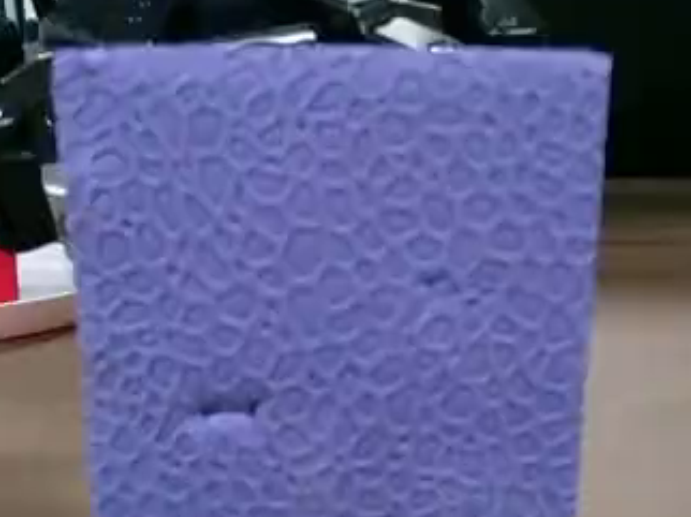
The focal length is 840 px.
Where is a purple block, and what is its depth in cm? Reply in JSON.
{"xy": [335, 243], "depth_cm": 8.7}
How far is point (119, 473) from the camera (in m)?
0.10
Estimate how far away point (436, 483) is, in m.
0.09
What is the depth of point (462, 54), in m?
0.08
